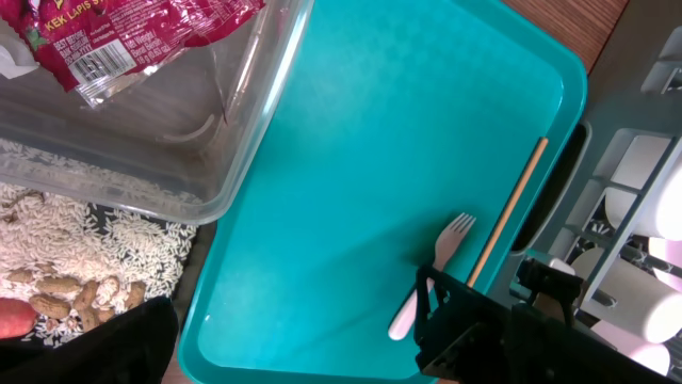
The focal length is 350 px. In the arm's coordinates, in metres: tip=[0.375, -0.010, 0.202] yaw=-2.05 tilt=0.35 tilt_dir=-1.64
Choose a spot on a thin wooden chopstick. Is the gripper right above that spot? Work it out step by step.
Thin wooden chopstick: pixel (544, 142)
Going straight down, the gripper lands at: (260, 158)
Error right in the image ≈ 0.290 m
Error up in the image ≈ 0.001 m
Image right, in the arm's axes = (cos(yaw), sin(yaw)) = (cos(-2.05), sin(-2.05)) = (-0.461, -0.887)
Image up, in the arm's axes = (-sin(yaw), cos(yaw)) = (0.887, -0.461)
Move = error right × image right + error up × image up = 0.290 × (-0.461, -0.887) + 0.001 × (0.887, -0.461) = (-0.133, -0.258) m
Target = tip + move = (0.375, -0.010) + (-0.133, -0.258) = (0.242, -0.268) m
Distance to move = √((-0.133)² + (-0.258)²) = 0.290 m
Lined up (within 0.02 m)? 0.290 ≥ 0.02, so no
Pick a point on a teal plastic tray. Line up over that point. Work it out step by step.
Teal plastic tray: pixel (432, 84)
Going straight down, the gripper lands at: (260, 158)
Error right in the image ≈ 0.153 m
Error up in the image ≈ 0.058 m
Image right, in the arm's axes = (cos(yaw), sin(yaw)) = (cos(-2.05), sin(-2.05)) = (-0.461, -0.887)
Image up, in the arm's axes = (-sin(yaw), cos(yaw)) = (0.887, -0.461)
Move = error right × image right + error up × image up = 0.153 × (-0.461, -0.887) + 0.058 × (0.887, -0.461) = (-0.019, -0.162) m
Target = tip + move = (0.375, -0.010) + (-0.019, -0.162) = (0.356, -0.172) m
Distance to move = √((-0.019)² + (-0.162)²) = 0.163 m
Already lined up (within 0.02 m)? 0.163 ≥ 0.02, so no
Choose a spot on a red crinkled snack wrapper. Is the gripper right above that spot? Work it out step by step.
Red crinkled snack wrapper: pixel (96, 38)
Going straight down, the gripper lands at: (260, 158)
Error right in the image ≈ -0.092 m
Error up in the image ≈ 0.084 m
Image right, in the arm's axes = (cos(yaw), sin(yaw)) = (cos(-2.05), sin(-2.05)) = (-0.461, -0.887)
Image up, in the arm's axes = (-sin(yaw), cos(yaw)) = (0.887, -0.461)
Move = error right × image right + error up × image up = -0.092 × (-0.461, -0.887) + 0.084 × (0.887, -0.461) = (0.117, 0.043) m
Target = tip + move = (0.375, -0.010) + (0.117, 0.043) = (0.492, 0.033) m
Distance to move = √(0.117² + 0.043²) = 0.125 m
Lined up (within 0.02 m)? 0.125 ≥ 0.02, so no
